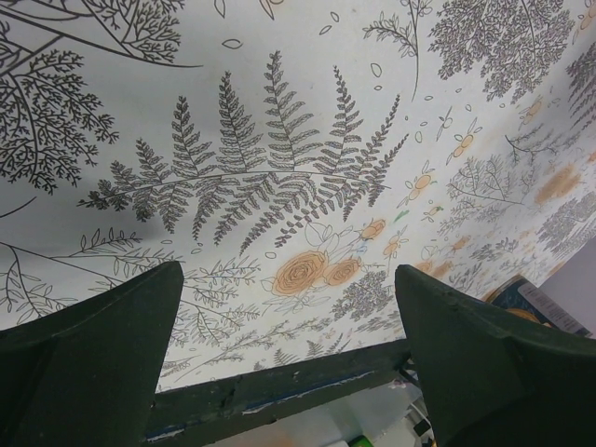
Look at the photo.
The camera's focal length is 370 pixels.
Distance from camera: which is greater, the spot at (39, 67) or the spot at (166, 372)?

the spot at (166, 372)

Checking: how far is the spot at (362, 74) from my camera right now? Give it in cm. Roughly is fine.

around 15 cm

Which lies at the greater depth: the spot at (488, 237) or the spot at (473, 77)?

the spot at (488, 237)

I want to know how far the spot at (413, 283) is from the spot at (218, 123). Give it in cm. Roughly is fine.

around 9 cm

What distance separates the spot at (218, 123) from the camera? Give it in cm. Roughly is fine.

around 14 cm

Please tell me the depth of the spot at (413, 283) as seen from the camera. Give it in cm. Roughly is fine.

around 13 cm

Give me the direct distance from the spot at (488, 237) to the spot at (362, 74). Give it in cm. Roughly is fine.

around 28 cm

